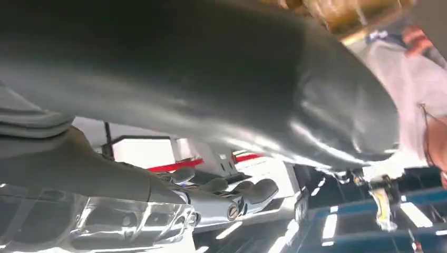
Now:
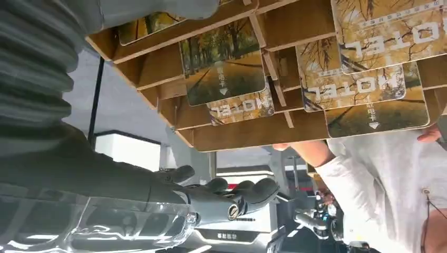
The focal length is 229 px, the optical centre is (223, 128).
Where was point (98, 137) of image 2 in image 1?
[114, 145]
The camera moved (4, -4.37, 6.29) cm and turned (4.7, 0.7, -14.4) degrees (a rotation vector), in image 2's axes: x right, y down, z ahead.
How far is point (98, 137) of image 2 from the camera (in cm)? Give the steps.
Match in image 1: (114, 145)
Lens distortion: small
Without the rotation = (114, 145) rotated by (-4.7, -0.7, 14.4) degrees = (107, 136)
Shift in x = 107 - 98 = 9 px, too small to triangulate
Depth by eye ≈ 263.2 cm
